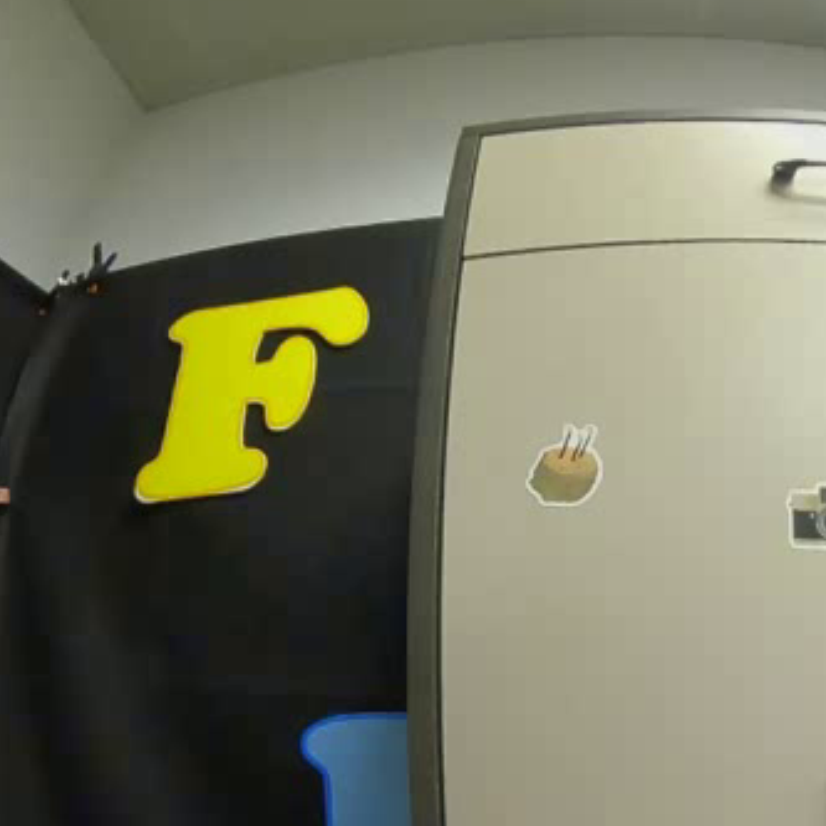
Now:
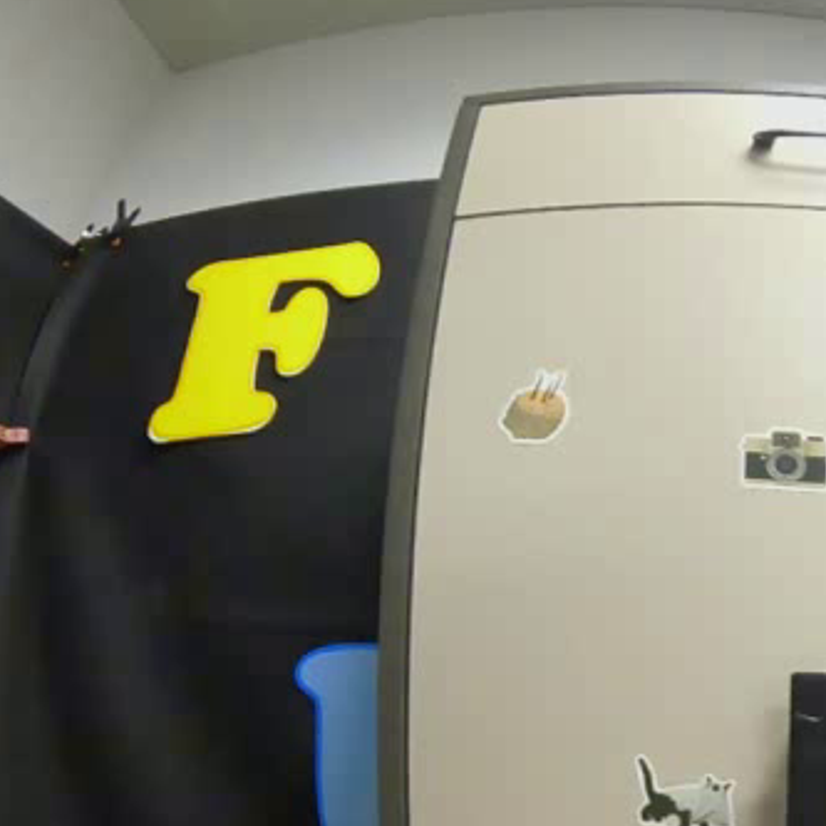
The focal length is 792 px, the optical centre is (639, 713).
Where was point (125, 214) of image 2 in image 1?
[102, 259]
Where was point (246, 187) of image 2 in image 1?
[228, 229]
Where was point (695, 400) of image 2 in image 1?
[735, 454]
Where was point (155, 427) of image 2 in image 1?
[141, 487]
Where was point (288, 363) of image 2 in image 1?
[278, 417]
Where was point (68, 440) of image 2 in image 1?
[50, 500]
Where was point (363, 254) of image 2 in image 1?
[351, 299]
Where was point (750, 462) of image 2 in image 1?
[798, 521]
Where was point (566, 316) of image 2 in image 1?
[591, 364]
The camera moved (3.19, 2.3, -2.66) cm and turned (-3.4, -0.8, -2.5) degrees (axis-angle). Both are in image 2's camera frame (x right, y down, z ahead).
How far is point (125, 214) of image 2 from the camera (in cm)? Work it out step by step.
Same point in image 1: (102, 259)
Lens distortion: too large to triangulate
Depth ~ 80.4 cm
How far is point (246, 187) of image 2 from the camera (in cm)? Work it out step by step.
Same point in image 1: (228, 229)
Lens distortion: too large to triangulate
Depth ~ 85.5 cm
